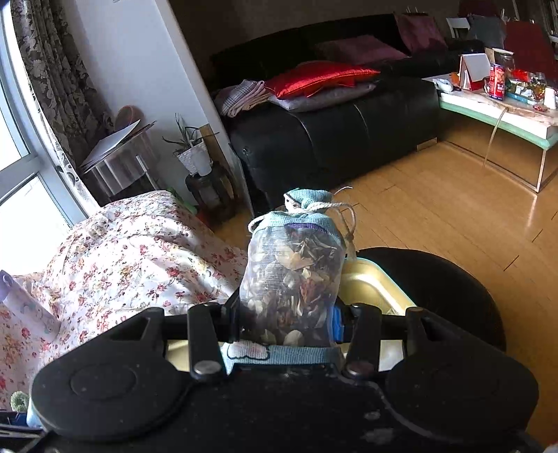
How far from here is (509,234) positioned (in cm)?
61.8

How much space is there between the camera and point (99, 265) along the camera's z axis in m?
0.475

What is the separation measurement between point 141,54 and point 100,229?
818mm

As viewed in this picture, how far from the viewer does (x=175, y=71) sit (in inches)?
36.37

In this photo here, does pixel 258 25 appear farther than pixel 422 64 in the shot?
Yes

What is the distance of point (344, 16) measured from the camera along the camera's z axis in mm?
1825

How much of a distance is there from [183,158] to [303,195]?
3.361 ft

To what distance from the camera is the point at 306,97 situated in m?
0.864

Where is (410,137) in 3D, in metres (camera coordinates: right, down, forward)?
(0.578, -0.430, 1.063)

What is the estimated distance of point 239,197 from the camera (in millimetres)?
1244

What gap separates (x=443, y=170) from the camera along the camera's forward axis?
968 mm

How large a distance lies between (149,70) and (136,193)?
0.574 metres

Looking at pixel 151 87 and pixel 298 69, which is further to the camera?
pixel 298 69

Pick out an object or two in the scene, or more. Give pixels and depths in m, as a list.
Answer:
- sachet bag (296, 271): 0.111 m

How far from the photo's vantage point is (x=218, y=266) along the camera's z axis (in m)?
0.480

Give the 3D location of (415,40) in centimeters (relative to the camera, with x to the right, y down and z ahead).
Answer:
(129.5, -189.7, 183.8)

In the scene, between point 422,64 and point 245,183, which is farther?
point 422,64

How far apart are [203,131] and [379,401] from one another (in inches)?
48.76
